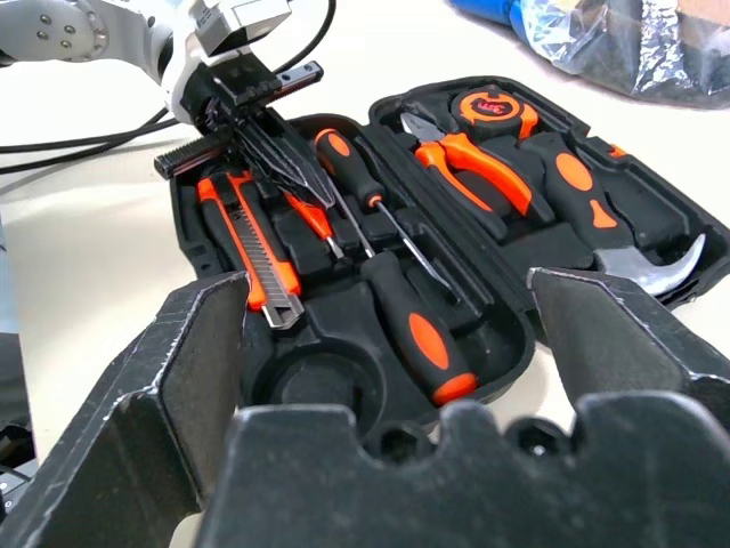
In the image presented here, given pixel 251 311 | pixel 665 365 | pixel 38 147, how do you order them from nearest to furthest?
1. pixel 665 365
2. pixel 251 311
3. pixel 38 147

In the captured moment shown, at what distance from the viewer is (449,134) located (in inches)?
13.07

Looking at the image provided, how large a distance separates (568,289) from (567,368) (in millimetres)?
16

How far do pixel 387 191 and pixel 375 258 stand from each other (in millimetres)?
63

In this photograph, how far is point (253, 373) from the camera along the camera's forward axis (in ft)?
0.678

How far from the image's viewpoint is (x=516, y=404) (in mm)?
217

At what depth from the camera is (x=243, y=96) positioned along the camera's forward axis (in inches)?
10.30

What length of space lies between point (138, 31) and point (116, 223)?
0.402 feet

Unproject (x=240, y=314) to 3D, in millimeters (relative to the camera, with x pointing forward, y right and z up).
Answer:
(96, -25, -9)

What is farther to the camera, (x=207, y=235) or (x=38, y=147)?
(x=38, y=147)

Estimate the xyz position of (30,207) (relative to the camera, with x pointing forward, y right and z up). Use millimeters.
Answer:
(313, -231, 46)

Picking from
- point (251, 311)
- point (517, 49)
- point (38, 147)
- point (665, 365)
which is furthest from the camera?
point (517, 49)

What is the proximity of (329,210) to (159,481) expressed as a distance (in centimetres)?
23.0

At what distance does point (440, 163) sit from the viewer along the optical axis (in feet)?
1.002

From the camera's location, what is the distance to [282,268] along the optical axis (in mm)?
249

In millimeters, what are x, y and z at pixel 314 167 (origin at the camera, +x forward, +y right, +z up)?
(280, -28, 65)

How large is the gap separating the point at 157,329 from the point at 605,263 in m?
0.250

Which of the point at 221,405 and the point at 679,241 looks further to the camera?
the point at 679,241

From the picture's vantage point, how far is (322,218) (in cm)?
27.5

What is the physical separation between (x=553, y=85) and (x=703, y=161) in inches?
6.15

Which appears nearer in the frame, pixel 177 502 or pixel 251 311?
pixel 177 502

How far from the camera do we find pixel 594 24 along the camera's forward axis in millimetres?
385

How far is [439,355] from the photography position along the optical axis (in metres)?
0.211
